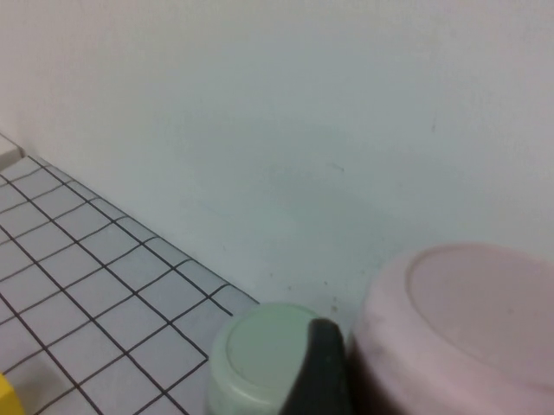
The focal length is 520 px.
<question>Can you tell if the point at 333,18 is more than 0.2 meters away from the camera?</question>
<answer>Yes</answer>
